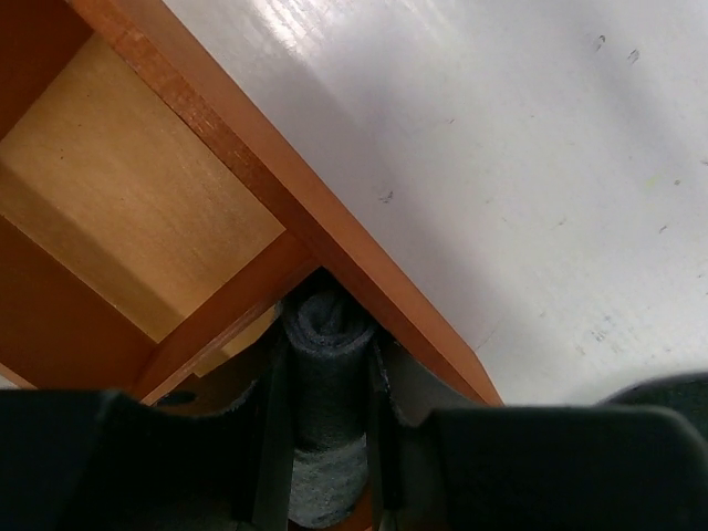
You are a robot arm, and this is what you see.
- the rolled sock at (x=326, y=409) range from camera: 4.9 inches.
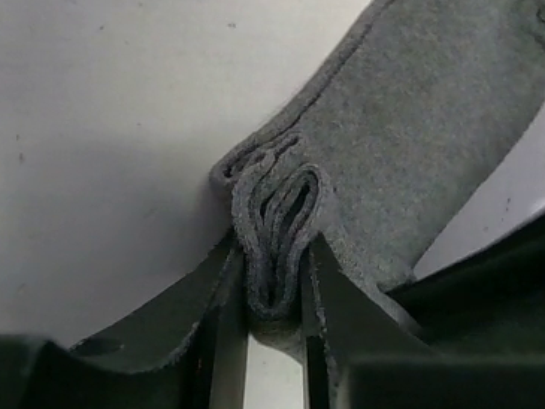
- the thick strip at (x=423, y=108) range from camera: 6.9 inches.
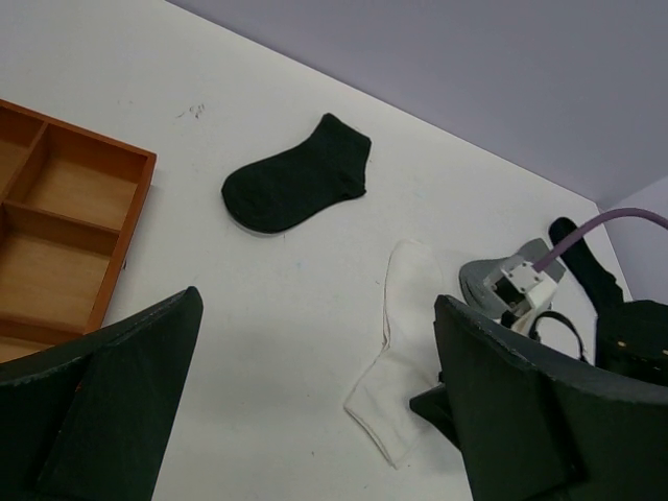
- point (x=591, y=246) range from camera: 31.6 inches.
